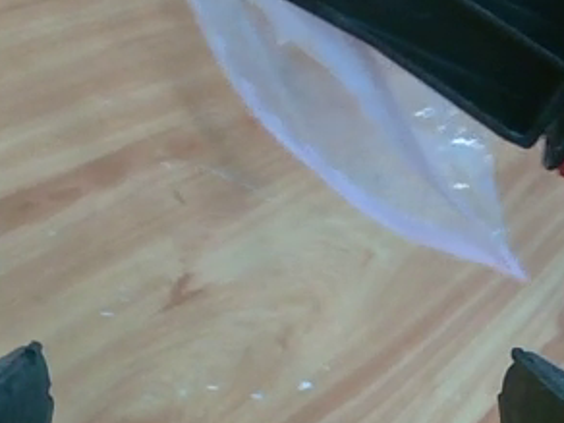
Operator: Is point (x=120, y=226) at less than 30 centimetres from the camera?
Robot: No
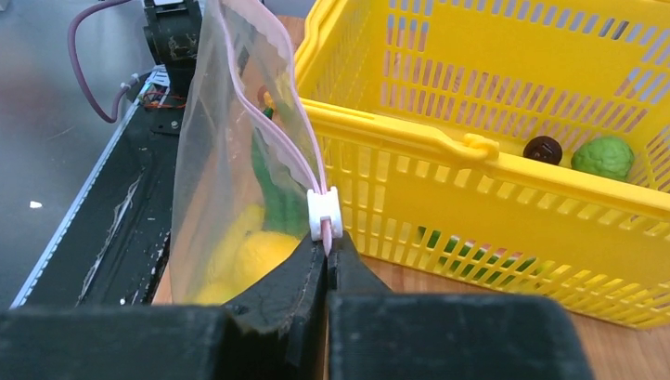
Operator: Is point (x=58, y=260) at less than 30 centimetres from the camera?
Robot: No
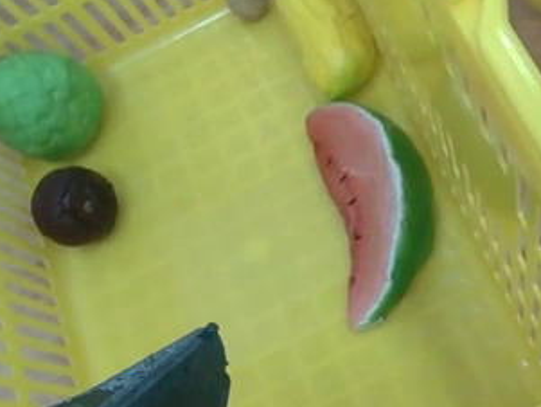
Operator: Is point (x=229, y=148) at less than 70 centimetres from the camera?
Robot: Yes
